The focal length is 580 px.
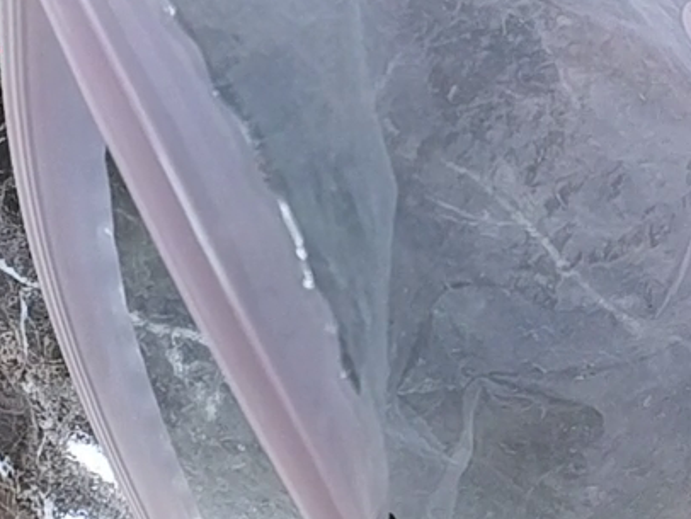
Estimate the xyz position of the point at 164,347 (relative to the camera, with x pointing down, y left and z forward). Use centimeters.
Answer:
(4.6, 9.4, 29.2)

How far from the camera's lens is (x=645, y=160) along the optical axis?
285 millimetres

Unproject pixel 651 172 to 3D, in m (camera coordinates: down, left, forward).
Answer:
(-0.046, -0.165, 0.283)

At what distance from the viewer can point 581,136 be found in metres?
0.290

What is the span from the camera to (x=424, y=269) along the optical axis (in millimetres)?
276

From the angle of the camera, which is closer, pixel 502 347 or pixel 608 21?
pixel 502 347

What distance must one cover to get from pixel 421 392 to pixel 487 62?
0.178 meters

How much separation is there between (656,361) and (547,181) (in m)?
0.109

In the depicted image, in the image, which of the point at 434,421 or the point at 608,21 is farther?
the point at 608,21

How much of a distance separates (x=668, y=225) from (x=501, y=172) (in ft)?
0.312

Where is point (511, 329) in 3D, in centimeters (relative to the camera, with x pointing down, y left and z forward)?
(3.4, -7.9, 27.0)

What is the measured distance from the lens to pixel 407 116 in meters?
0.295

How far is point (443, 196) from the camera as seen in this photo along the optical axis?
0.937 feet

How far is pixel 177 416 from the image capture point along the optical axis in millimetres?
282

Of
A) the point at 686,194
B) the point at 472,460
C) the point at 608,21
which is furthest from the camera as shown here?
the point at 608,21

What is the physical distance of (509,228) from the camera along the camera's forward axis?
11.04 inches

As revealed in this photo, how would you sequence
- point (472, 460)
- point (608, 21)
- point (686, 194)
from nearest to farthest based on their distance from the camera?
point (472, 460), point (686, 194), point (608, 21)

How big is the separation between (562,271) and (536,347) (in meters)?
0.040

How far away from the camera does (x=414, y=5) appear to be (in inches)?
12.06

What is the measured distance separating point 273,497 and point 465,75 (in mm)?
239

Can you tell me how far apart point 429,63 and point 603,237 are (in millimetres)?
130

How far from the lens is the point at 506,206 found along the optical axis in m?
0.284
